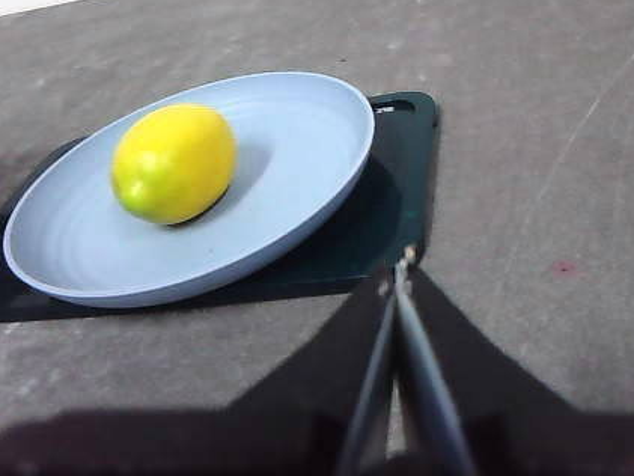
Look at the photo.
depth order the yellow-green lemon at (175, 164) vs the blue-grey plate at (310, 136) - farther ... The blue-grey plate
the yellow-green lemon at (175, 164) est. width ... 6.1 cm
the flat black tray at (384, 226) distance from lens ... 32.5 cm
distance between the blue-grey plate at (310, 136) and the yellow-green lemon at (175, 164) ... 8.9 cm
